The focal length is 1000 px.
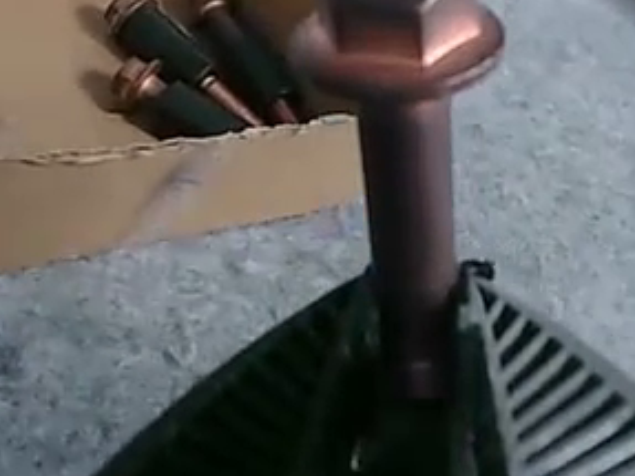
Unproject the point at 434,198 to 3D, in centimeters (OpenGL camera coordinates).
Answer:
(1.3, 0.4, -11.2)

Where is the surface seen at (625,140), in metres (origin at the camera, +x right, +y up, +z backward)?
(0.158, 0.050, -0.498)

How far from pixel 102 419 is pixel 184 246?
0.07 meters

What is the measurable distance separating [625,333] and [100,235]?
213mm

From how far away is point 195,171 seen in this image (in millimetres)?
311

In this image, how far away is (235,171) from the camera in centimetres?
32.2

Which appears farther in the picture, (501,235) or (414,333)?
(501,235)

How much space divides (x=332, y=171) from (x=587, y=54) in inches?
9.80

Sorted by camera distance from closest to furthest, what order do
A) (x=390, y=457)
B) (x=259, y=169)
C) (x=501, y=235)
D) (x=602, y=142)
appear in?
(x=390, y=457)
(x=259, y=169)
(x=501, y=235)
(x=602, y=142)

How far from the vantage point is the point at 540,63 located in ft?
1.69

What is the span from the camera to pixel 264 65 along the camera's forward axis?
1.271 ft

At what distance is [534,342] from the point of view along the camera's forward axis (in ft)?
0.37

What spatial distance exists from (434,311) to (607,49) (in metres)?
0.47

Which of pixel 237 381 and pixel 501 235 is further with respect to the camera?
pixel 501 235

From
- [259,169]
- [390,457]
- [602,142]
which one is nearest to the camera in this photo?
[390,457]

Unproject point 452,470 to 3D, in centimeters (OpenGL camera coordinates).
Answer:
(1.8, -3.0, -13.3)

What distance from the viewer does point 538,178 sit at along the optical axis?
1.460 ft

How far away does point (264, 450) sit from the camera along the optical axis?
10.1 cm

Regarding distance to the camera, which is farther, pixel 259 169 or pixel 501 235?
pixel 501 235

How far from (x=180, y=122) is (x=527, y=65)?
218mm

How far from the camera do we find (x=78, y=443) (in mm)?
272

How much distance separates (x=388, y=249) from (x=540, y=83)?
40.9cm

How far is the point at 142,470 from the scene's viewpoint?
0.331ft
